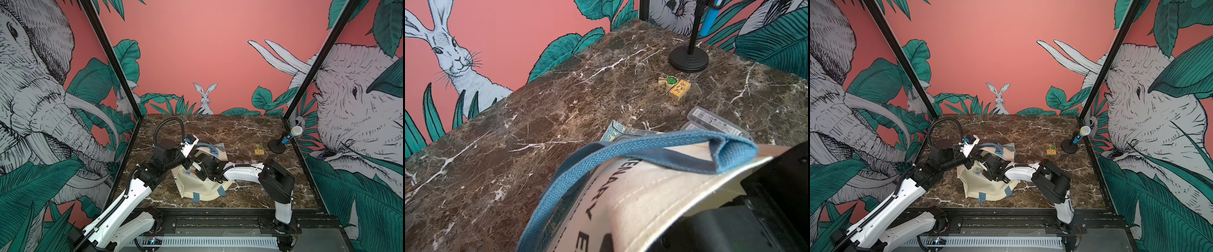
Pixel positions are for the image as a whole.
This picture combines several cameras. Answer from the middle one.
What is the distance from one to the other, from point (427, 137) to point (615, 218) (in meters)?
0.593

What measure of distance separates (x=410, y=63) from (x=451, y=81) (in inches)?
2.90

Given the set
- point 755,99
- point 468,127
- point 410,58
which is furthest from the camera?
point 468,127

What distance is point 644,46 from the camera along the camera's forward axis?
691 millimetres

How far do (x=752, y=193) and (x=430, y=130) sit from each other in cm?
63.3

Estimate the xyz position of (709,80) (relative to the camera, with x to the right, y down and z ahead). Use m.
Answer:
(0.290, -0.120, 0.557)

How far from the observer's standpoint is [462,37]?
0.464 meters

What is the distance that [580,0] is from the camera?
24.86 inches

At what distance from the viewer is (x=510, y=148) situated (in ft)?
1.575

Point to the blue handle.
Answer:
[645, 146]

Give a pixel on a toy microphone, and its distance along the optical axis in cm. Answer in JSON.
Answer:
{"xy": [717, 6], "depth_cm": 49.7}

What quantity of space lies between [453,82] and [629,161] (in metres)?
0.533

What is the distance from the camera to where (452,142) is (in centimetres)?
50.8

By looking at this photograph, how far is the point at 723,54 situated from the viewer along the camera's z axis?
62.2 cm

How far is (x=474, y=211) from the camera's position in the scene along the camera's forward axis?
1.297 feet

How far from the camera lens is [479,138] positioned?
50.7 cm

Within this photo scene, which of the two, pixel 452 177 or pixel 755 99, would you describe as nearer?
pixel 452 177

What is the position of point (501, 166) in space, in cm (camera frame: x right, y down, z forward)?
(-22.6, 8.2, 45.1)

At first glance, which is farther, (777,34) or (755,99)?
(777,34)
